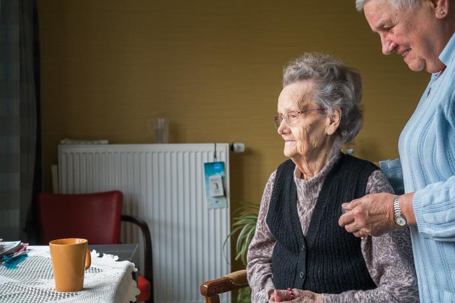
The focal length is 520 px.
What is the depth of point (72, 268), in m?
1.170
